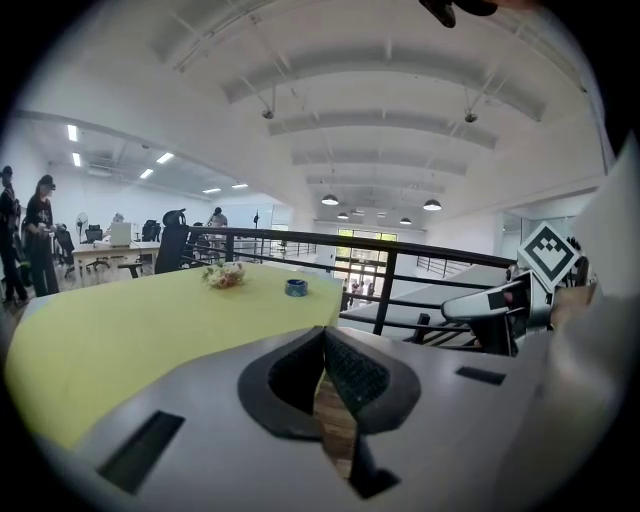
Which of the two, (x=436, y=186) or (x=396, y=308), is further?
(x=436, y=186)

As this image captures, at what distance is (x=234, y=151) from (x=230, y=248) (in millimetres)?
2552

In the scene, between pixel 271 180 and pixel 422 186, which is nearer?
pixel 271 180

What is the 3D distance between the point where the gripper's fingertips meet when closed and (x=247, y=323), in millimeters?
318

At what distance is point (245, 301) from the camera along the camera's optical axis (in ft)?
1.48

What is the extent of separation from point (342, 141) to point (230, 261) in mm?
4064

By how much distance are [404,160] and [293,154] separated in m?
3.38

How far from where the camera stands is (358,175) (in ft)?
15.75

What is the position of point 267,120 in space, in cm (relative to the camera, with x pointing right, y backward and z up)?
(-128.5, -281.2, 323.4)

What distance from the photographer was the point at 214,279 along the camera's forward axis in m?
0.48

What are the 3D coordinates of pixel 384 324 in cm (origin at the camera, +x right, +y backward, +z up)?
(46.2, -99.7, -50.9)

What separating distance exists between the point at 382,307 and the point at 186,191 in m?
6.90

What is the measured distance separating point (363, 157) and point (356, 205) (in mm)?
2475

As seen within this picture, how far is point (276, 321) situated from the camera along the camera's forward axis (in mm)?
367

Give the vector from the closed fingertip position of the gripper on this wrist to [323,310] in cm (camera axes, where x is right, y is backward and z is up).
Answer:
(0.0, -35.1, -12.3)

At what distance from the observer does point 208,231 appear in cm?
138.4

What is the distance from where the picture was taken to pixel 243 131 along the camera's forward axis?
98.38 inches

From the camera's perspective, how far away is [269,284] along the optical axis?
644 mm

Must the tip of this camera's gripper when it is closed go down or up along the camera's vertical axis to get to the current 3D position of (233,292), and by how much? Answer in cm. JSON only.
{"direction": "down", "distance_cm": 8.5}

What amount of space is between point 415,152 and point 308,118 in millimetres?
2923

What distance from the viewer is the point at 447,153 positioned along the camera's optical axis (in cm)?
285.6

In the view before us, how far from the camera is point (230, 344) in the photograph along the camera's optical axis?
24.9cm

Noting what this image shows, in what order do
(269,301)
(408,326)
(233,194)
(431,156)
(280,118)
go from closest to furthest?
(269,301) < (408,326) < (280,118) < (431,156) < (233,194)

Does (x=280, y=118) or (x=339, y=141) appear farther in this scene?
(x=339, y=141)

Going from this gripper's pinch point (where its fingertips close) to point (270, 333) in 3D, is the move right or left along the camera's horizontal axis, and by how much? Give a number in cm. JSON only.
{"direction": "left", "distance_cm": 12.3}

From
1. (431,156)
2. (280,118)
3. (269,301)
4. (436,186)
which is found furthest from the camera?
(436,186)

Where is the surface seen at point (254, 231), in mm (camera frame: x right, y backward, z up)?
(-552, -1189, 194)
